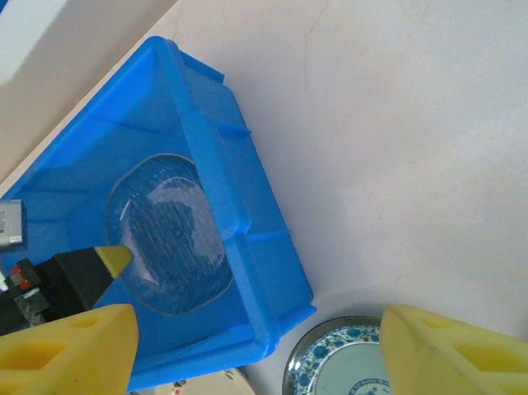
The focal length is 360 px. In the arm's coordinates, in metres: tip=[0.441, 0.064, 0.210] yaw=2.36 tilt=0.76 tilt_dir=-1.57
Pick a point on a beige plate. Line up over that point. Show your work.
Beige plate: at (223, 391)
Spot straight below the gripper: (406, 252)
Offset right in the image: about -0.168 m
Offset up in the image: about -0.147 m
Image right, in the arm's axes = (cos(yaw), sin(yaw)) = (cos(2.36), sin(2.36)) = (-0.710, 0.704)
Image up, in the arm's axes = (-sin(yaw), cos(yaw)) = (-0.704, -0.710)
Move = offset right * image right + offset up * image up = -0.168 * (-0.710, 0.704) + (-0.147) * (-0.704, -0.710) = (0.223, -0.014) m
Target = tip + move = (0.441, 0.064) + (0.223, -0.014) = (0.664, 0.050) m
Distance to move = sqrt(0.223^2 + (-0.014)^2) = 0.223 m
Lined up already (within 0.02 m)? 0.223 >= 0.02, so no
